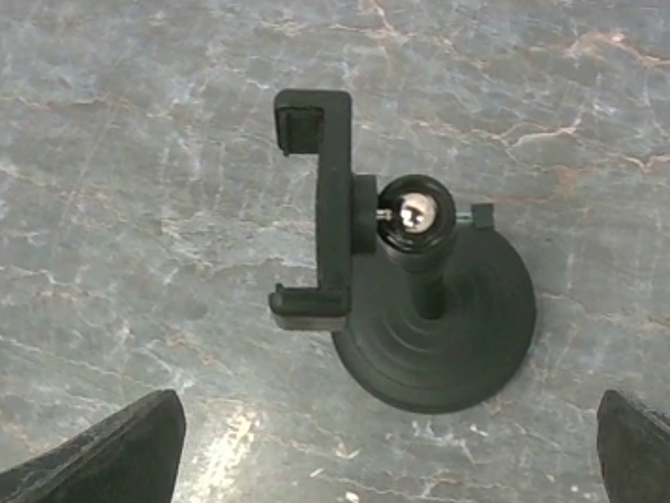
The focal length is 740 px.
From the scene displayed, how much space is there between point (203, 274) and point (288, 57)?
0.473 ft

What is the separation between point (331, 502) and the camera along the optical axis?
0.385m

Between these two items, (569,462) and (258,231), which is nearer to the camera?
(569,462)

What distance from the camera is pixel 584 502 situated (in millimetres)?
362

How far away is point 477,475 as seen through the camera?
375 millimetres

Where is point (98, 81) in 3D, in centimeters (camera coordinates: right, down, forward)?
(-14.7, -10.6, 48.2)

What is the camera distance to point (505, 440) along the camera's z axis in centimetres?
37.8

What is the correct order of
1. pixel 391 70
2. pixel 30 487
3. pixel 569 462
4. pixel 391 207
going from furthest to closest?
pixel 391 70 → pixel 569 462 → pixel 391 207 → pixel 30 487

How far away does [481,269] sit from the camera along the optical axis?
1.287 ft

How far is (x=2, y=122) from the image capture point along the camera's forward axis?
485 millimetres

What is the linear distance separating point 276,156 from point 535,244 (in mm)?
161

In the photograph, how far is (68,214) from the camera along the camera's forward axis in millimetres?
459

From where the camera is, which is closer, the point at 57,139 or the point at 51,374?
the point at 51,374

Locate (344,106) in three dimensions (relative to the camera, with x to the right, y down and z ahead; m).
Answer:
(0.003, -0.045, 0.234)

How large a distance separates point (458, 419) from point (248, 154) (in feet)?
0.653

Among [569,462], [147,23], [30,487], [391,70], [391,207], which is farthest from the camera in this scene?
[147,23]

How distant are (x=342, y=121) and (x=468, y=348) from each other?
189 millimetres

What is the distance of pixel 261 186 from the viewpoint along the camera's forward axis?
443 mm

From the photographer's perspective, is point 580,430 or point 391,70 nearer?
point 580,430

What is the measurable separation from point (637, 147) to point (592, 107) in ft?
0.114

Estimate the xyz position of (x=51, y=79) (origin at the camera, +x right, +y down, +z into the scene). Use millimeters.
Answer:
(-178, -108, 488)

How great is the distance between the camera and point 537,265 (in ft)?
1.317

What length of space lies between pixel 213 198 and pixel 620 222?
0.773 feet
